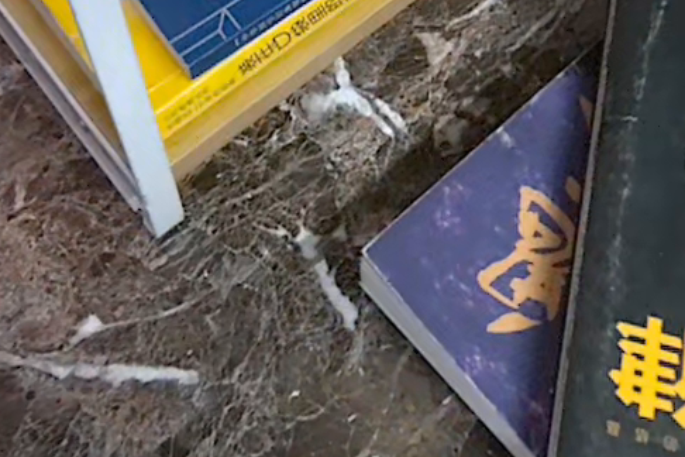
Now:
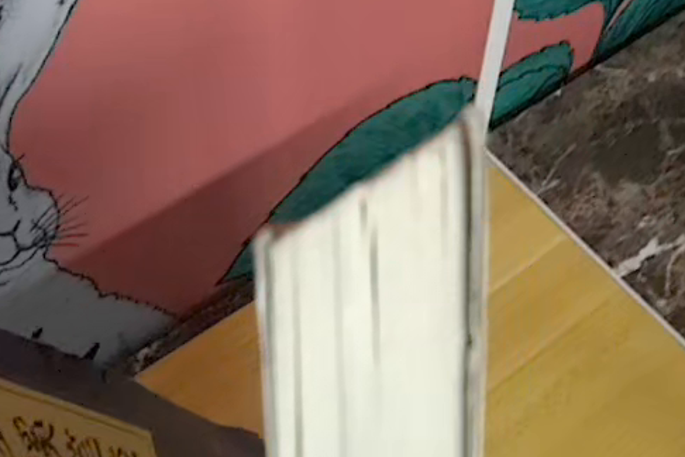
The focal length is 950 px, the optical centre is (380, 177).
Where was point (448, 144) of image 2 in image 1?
moved
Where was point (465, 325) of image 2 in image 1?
moved
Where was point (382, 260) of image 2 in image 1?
moved
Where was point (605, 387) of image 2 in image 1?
out of view
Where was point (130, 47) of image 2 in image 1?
out of view
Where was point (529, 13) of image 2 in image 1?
out of view
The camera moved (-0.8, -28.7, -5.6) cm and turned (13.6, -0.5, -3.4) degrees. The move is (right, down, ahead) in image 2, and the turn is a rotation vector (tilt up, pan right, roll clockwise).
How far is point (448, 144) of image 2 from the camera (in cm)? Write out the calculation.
In image 1: it moved, so can't triangulate
Depth ≈ 7.1 cm
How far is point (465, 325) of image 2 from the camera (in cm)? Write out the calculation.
In image 1: it moved, so can't triangulate
Depth ≈ 7.1 cm
